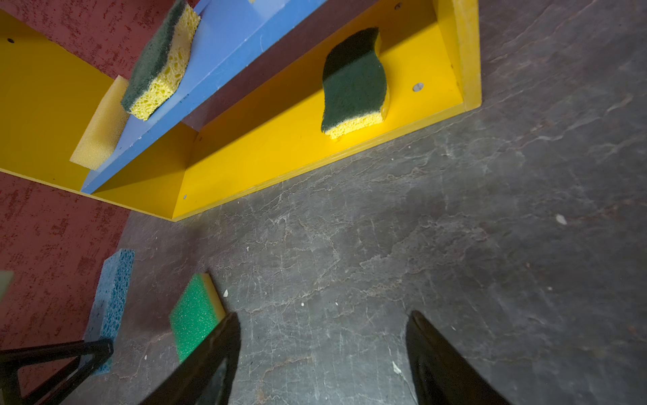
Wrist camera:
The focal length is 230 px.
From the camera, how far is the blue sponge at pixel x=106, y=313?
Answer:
It's about 24.5 centimetres away.
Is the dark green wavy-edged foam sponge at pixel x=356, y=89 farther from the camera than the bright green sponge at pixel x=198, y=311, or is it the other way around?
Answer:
The bright green sponge, by depth.
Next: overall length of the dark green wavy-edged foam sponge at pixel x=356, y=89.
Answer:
Estimated 11.2 centimetres.
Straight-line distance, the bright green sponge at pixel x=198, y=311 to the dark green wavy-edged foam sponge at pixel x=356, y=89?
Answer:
Somewhere around 29.9 centimetres.
